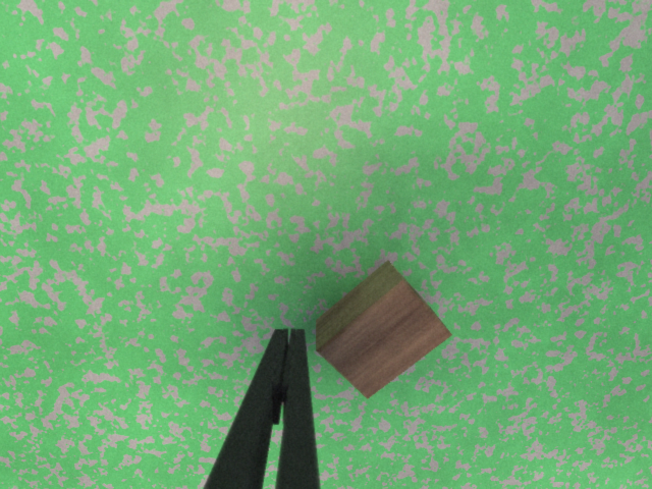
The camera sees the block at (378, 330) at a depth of 0.133 metres.
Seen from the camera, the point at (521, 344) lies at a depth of 0.171 metres.
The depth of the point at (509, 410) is 0.183 metres.
